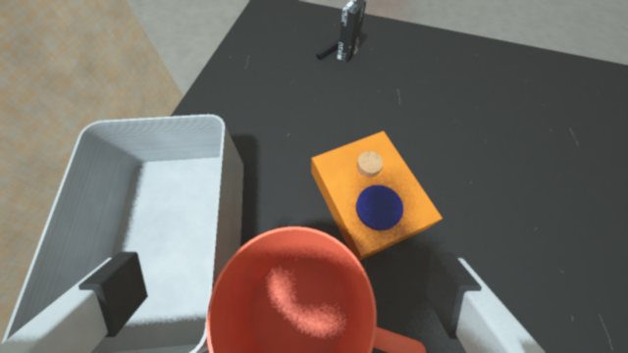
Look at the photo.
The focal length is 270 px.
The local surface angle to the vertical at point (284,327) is 90°.
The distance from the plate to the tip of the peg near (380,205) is 7 millimeters.
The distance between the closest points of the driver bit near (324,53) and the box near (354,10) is 5 millimeters.
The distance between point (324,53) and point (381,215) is 232 millimeters.
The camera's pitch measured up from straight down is 26°.
